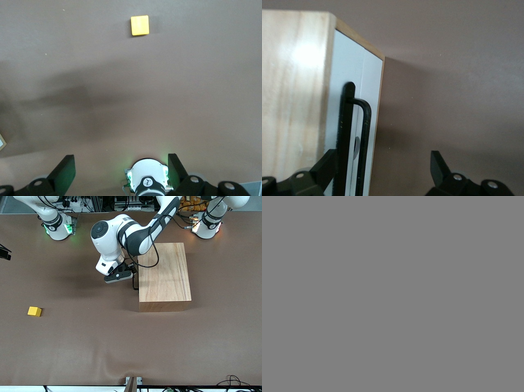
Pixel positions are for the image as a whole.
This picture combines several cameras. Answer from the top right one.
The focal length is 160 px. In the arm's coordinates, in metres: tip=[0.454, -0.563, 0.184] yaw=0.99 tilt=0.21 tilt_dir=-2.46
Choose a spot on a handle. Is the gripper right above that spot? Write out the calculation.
Handle: at (365, 123)
Where the gripper would land: (406, 125)
Offset right in the image ≈ -0.031 m
Offset up in the image ≈ 0.032 m
Image right, in the arm's axes = (cos(yaw), sin(yaw)) = (cos(0.99), sin(0.99)) = (0.549, 0.836)
Image up, in the arm's axes = (-sin(yaw), cos(yaw)) = (-0.836, 0.549)
Move = offset right × image right + offset up × image up = -0.031 × (0.549, 0.836) + 0.032 × (-0.836, 0.549) = (-0.044, -0.008) m
Target = tip + move = (0.454, -0.563) + (-0.044, -0.008) = (0.410, -0.571) m
Distance to move = √((-0.044)² + (-0.008)²) = 0.045 m
Lined up (within 0.02 m)? 0.045 ≥ 0.02, so no
